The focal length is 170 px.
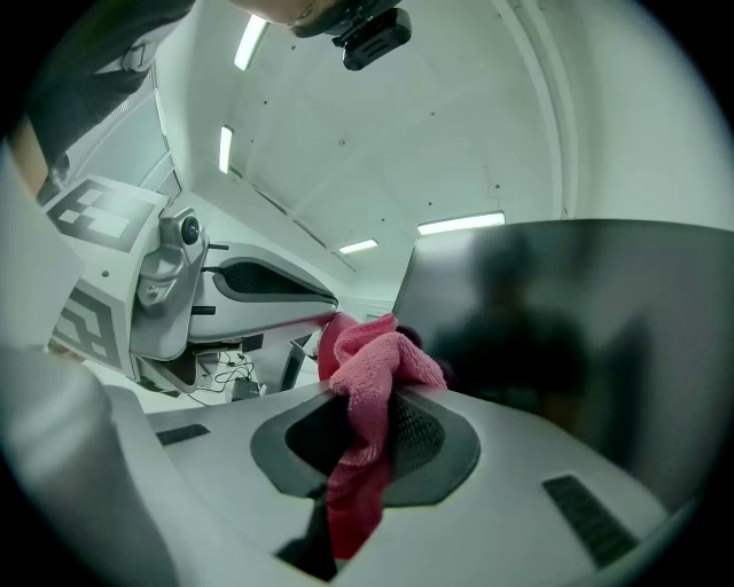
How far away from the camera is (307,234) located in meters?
4.583

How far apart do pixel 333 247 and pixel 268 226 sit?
1.828m

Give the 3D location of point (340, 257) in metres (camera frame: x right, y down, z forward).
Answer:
(-0.844, -1.166, 5.302)

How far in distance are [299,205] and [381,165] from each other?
232.9 centimetres

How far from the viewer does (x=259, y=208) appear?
3666 millimetres

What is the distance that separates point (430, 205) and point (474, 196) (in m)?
0.688

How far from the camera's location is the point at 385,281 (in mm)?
4608

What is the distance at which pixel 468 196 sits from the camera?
204.9cm

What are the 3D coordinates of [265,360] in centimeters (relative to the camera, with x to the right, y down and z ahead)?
(-40.1, 26.0, 60.5)

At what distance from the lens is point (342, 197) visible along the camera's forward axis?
3.038 m

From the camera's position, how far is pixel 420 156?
1827mm

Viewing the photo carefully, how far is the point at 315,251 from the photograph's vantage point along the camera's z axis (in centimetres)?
479.3

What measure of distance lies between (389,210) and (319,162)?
1464mm

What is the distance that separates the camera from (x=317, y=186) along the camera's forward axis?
2.941 meters

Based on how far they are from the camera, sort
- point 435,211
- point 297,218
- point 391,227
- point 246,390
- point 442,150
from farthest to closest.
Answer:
point 297,218, point 391,227, point 435,211, point 442,150, point 246,390

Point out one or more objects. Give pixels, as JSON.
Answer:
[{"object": "cloth", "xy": [368, 373]}, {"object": "dark screen", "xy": [572, 333]}]

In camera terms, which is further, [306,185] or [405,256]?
[405,256]

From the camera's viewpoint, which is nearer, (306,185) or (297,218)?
(306,185)
